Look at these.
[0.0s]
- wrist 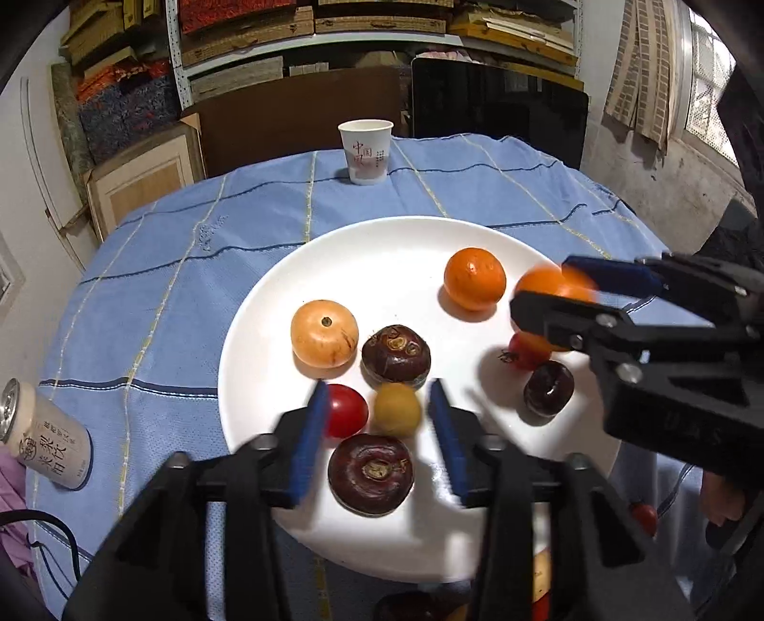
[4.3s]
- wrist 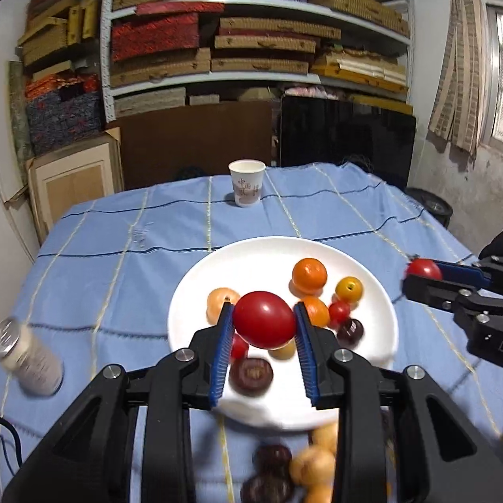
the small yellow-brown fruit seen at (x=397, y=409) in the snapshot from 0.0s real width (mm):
23
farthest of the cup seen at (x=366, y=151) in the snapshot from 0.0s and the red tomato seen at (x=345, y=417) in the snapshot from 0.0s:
cup
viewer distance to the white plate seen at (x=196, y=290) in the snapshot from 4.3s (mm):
281
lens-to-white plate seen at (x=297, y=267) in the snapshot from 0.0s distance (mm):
211
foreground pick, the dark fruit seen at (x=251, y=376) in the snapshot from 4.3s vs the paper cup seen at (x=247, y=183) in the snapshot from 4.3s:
dark fruit
